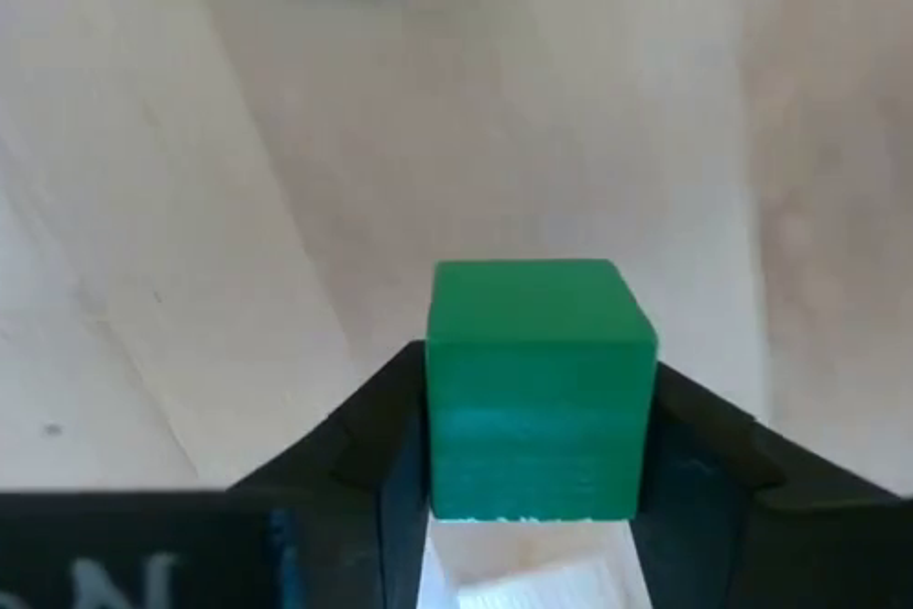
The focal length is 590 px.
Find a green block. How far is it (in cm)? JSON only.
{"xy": [539, 327], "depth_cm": 7.8}
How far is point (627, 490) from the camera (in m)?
0.08
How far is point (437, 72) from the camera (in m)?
0.12
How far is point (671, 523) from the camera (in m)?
0.07
